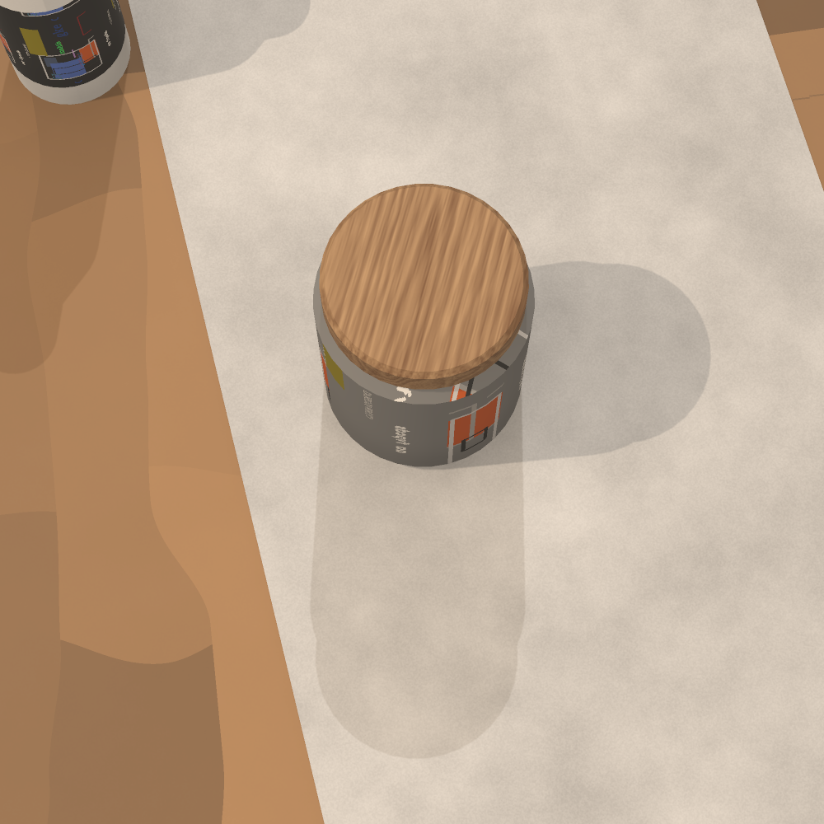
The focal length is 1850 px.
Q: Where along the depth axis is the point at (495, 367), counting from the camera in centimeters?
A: 63.1
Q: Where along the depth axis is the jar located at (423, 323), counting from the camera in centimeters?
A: 61.8
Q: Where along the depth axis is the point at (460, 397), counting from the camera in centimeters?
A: 63.1
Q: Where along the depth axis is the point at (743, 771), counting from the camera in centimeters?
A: 67.7
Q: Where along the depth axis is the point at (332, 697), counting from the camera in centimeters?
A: 68.5
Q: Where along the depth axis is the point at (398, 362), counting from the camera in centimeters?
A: 61.4
